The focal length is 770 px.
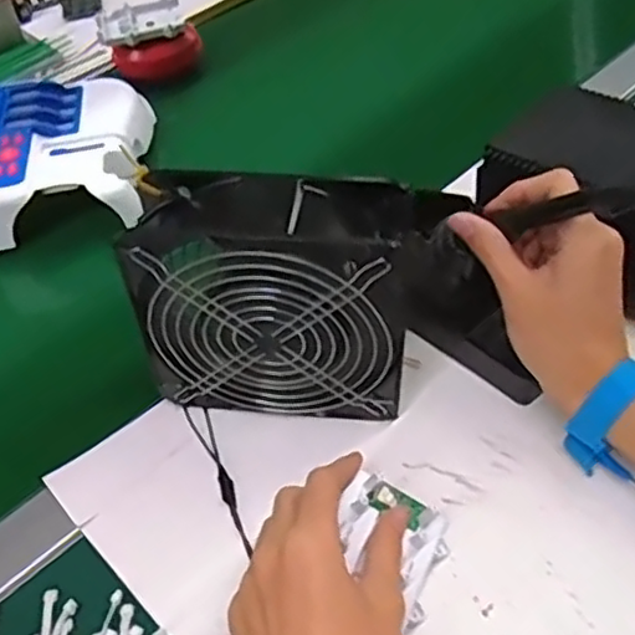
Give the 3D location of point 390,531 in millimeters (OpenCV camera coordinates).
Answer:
(37, 109, 393)

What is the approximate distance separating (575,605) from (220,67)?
0.695 m

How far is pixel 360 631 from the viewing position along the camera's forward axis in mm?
331

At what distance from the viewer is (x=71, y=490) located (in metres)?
0.454

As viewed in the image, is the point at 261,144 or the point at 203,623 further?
the point at 261,144

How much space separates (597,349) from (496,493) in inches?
3.88

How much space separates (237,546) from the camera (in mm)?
429

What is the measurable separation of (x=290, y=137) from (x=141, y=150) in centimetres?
33.1

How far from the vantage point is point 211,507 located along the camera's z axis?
1.458 ft

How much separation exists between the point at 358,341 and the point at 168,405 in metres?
0.145

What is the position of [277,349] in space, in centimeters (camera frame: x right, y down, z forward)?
(-2.3, 1.8, 43.4)

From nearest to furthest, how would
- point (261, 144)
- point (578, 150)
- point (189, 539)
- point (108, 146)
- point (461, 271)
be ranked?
point (189, 539) → point (461, 271) → point (578, 150) → point (108, 146) → point (261, 144)

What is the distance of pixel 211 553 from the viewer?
42.7 centimetres

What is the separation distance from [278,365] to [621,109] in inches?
12.26

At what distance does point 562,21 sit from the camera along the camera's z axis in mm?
1298

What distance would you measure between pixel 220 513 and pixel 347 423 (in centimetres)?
9.7

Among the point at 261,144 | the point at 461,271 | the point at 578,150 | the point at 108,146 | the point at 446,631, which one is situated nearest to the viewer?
the point at 446,631

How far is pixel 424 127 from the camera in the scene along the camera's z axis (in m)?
1.048

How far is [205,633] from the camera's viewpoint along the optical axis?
39.8 cm

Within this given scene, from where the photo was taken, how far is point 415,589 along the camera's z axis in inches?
15.50

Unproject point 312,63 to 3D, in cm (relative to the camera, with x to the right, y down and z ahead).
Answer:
(-0.7, -31.8, 97.0)

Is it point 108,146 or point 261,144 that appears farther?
point 261,144

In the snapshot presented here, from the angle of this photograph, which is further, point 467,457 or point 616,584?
point 467,457
